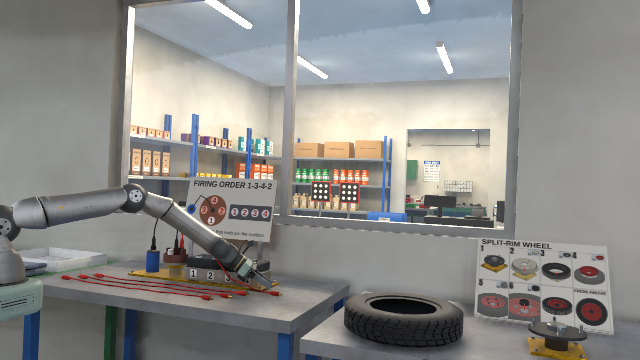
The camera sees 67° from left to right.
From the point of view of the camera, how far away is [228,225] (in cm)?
217.4

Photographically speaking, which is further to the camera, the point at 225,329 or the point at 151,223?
the point at 151,223

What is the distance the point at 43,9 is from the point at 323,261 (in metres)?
2.158

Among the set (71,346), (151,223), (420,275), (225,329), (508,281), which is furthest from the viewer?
(71,346)

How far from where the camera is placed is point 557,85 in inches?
70.90

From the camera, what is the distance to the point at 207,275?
1.937 meters

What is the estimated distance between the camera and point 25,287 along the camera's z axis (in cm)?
134.4

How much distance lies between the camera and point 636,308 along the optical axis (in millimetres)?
1696

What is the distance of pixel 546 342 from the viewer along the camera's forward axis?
1.339 m

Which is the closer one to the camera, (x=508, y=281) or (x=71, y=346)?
(x=508, y=281)

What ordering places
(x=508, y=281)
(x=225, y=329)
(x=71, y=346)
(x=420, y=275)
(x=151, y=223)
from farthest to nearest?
(x=71, y=346) → (x=151, y=223) → (x=225, y=329) → (x=420, y=275) → (x=508, y=281)

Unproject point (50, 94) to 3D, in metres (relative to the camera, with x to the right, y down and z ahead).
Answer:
(-1.511, -0.479, 2.696)

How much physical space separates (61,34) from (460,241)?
238.6 centimetres

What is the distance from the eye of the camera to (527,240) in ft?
5.985

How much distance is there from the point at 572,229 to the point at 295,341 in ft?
4.032

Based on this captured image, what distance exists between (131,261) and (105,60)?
3.530 feet

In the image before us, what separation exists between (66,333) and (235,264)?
4.853 feet

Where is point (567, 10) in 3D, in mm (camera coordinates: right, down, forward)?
(924, -633, 1795)

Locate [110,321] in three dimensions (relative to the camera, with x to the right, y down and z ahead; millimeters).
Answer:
(-1055, 713, 2422)

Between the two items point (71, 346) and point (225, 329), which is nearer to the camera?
point (225, 329)

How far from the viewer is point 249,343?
2.225 m

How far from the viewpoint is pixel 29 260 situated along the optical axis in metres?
2.202

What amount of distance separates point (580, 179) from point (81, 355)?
2554 millimetres
